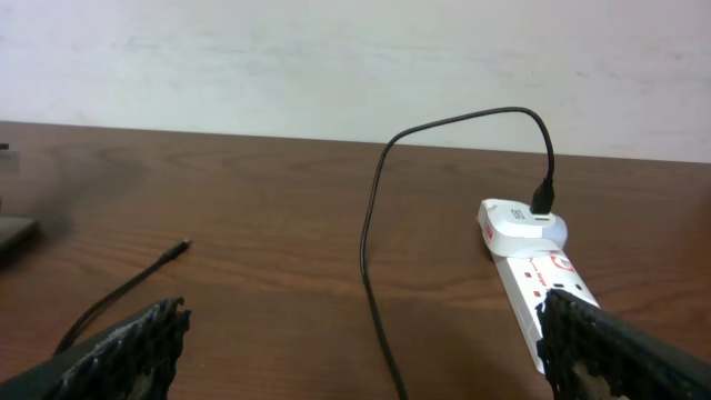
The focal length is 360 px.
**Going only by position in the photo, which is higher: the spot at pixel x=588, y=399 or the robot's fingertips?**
the robot's fingertips

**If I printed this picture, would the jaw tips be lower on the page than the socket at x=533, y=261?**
yes

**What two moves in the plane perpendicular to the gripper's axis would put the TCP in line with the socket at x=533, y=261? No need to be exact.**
right 0.16 metres, then down 0.12 metres

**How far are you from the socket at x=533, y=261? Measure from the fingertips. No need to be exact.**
0.29 metres

